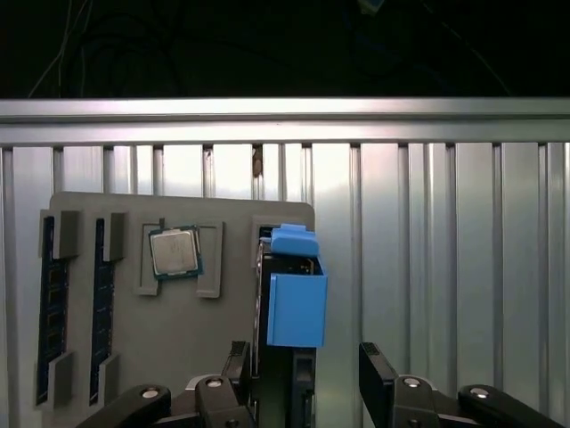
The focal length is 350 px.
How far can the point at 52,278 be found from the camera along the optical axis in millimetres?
253

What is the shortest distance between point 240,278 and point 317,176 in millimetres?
103

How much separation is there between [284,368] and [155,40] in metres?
1.071

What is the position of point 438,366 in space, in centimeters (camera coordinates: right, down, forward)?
(12.8, 12.3, 29.1)

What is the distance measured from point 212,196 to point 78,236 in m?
0.105

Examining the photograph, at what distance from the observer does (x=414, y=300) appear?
29.0 cm

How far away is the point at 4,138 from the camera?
0.279 metres

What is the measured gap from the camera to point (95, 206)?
0.271 m

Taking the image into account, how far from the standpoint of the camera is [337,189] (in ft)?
0.945

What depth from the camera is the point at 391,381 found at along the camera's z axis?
10.8 centimetres

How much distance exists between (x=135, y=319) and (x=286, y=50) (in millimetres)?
887

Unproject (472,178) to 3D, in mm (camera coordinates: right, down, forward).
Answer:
(156, -33, 291)

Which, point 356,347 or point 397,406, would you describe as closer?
point 397,406

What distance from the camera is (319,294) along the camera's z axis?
0.128 meters

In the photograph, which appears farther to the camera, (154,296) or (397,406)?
(154,296)

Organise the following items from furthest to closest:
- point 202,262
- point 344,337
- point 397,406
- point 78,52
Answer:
point 78,52 → point 344,337 → point 202,262 → point 397,406

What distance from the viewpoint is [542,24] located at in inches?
38.69

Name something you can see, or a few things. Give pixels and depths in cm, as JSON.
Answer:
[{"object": "disk", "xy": [294, 300], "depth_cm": 12.7}, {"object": "processor chip", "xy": [174, 253], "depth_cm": 26.3}, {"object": "grey holder plate", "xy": [177, 348], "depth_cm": 27.6}]
